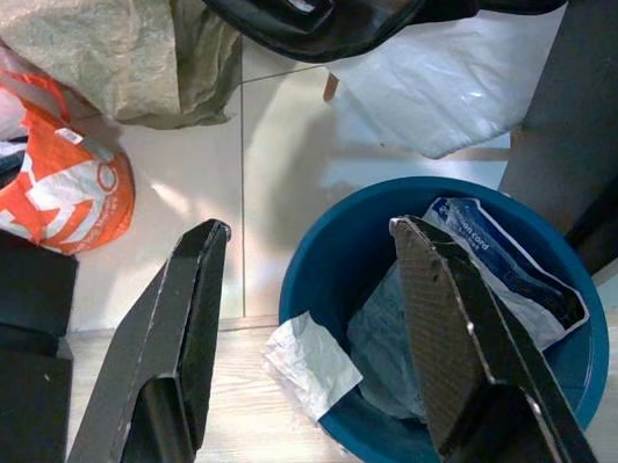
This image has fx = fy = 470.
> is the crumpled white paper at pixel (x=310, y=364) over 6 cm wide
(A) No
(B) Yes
(B)
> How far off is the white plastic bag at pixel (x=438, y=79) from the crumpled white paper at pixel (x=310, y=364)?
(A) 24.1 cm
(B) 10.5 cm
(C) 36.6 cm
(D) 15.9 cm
(C)
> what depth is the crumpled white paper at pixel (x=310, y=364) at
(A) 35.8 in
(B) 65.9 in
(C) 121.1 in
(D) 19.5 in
(D)
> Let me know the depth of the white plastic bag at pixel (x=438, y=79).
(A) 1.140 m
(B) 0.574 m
(B)
